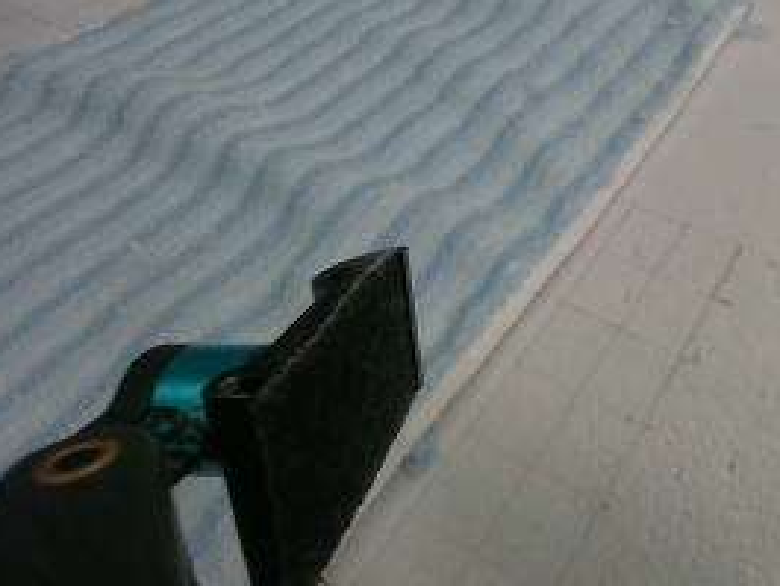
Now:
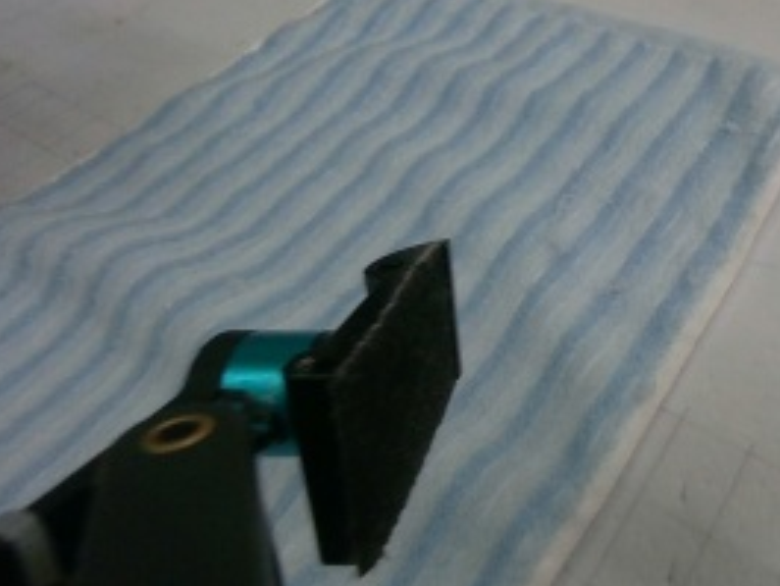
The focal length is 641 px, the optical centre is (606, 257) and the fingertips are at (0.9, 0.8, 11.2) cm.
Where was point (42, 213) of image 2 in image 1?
[60, 57]
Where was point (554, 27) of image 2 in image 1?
out of view
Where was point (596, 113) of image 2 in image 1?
[560, 9]
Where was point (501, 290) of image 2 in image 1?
[486, 119]
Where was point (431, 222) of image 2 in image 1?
[423, 76]
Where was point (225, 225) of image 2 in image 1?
[237, 75]
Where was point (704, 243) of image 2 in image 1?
[650, 94]
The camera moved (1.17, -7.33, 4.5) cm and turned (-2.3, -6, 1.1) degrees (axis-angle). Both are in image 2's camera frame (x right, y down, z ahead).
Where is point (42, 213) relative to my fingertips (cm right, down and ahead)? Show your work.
Same point in image 1: (60, 57)
Lens distortion: small
With the camera's turn undone = (60, 57) rotated by (2.3, 6, -1.1) degrees = (157, 55)
Parallax in y = 55 - 213 = -158 px
Pixels from centre = 55 - 257 = -202 px
Depth = (focal length * move down - pixels from centre * move ahead) / parallax = (641 * (-7.33) - (-202) * 4.5) / (-158) = (-4698.53 - (-909)) / (-158) = -3789.53 / (-158) = 24.0 cm
Right of the camera ≈ -21.4 cm
Down from the camera ≈ -1.7 cm
Offset = (right, down, depth) - fingertips = (-21.4, -1.7, 24.0) - (0.9, 0.8, 11.2) = (-22.3, -2.5, 12.8) cm
If I closed now, would that point be between the fingertips? no
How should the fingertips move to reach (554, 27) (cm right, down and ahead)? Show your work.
Same point in image 1: out of view, so can't triangulate
Estimated depth ≈ 29.8 cm
Right of the camera = (x - centre x) * depth / focal length = (554 - 606) * 29.8 / 641 = -2.4 cm
Down from the camera = (y - centre y) * depth / focal length = (27 - 257) * 29.8 / 641 = -10.7 cm
Offset = (right, down, depth) - fingertips = (-2.4, -10.7, 29.8) - (0.9, 0.8, 11.2) = (-3.3, -11.5, 18.6) cm
If I closed now, would that point be between the fingertips? no
